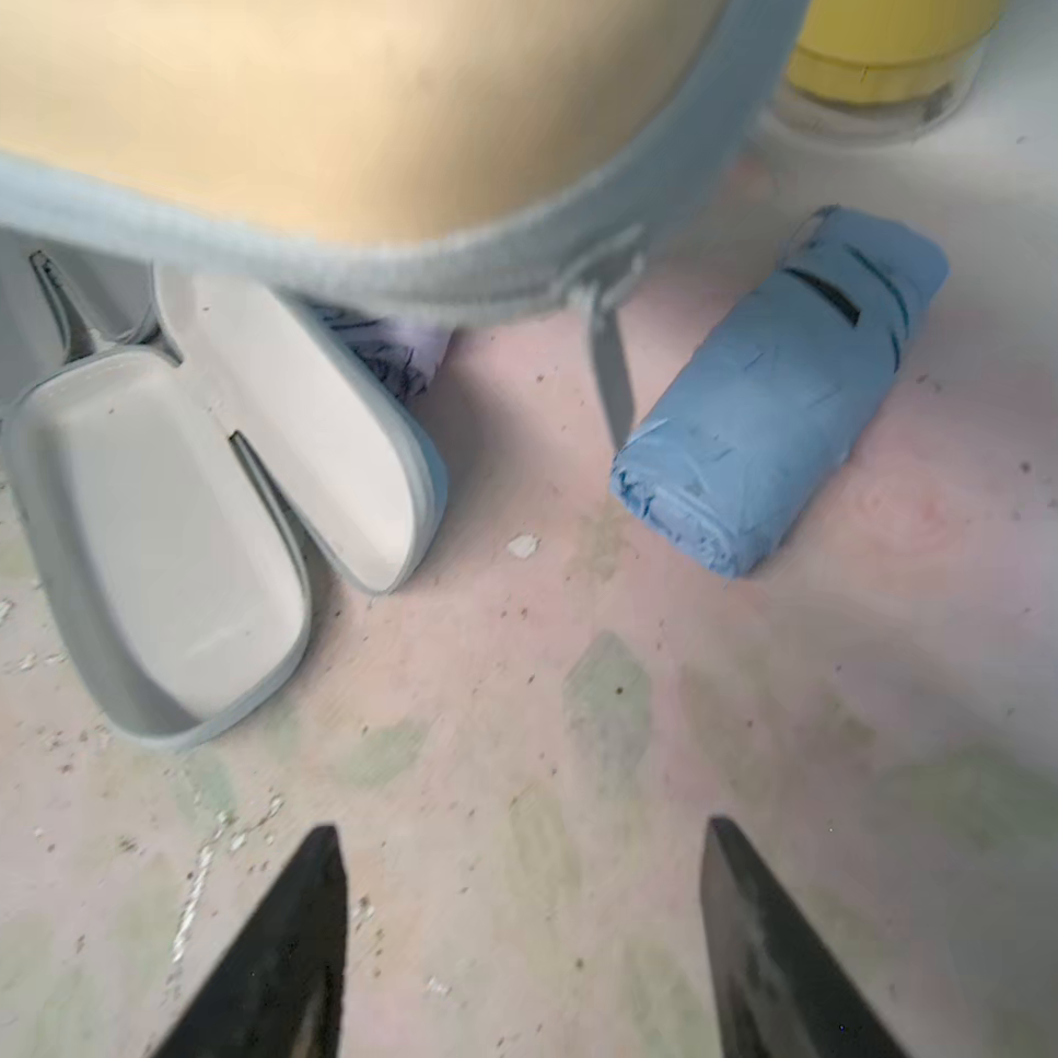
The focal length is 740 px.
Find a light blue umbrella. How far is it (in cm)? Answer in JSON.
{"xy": [782, 385], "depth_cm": 26.6}
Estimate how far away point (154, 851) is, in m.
0.259
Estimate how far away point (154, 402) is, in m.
0.353
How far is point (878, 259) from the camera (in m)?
0.295
